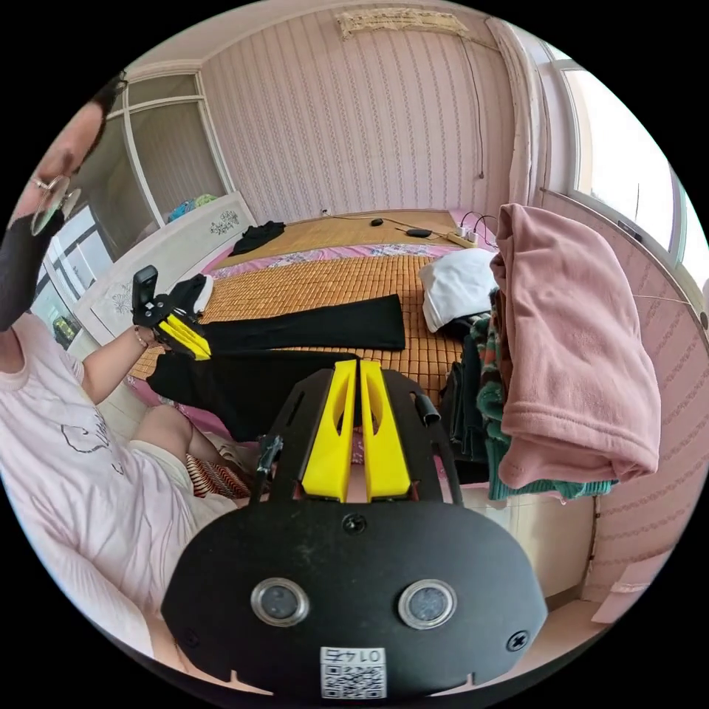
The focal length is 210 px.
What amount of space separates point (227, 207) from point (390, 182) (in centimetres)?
137.2

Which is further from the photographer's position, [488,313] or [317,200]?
[317,200]

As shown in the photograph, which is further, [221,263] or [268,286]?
[221,263]

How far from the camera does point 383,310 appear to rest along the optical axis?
1.888 ft

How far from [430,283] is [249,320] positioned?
596 millimetres

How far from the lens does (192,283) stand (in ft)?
2.449

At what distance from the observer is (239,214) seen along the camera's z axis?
1.409m

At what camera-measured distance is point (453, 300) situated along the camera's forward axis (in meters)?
0.433

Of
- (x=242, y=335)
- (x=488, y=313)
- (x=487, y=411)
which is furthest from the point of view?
(x=242, y=335)

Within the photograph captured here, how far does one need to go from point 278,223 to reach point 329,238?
0.771 m

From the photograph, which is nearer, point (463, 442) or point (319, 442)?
point (319, 442)

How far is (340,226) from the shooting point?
47.55 inches

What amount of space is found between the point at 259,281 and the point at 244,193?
4.573ft

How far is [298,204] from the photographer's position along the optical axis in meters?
1.444

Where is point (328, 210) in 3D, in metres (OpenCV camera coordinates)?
(-0.232, -1.250, 1.454)

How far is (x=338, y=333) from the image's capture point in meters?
0.543

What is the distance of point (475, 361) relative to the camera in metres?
0.296

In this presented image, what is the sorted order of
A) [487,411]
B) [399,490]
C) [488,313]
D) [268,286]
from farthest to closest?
[268,286]
[488,313]
[487,411]
[399,490]

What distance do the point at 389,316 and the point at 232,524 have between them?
55.7cm

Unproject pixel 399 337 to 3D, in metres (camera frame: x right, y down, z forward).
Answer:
(0.106, -0.057, 0.497)

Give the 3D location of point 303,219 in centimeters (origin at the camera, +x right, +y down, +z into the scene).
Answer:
(-46.6, -124.4, 154.4)

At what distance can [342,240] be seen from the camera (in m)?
1.012

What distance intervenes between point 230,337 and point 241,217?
1.567 m
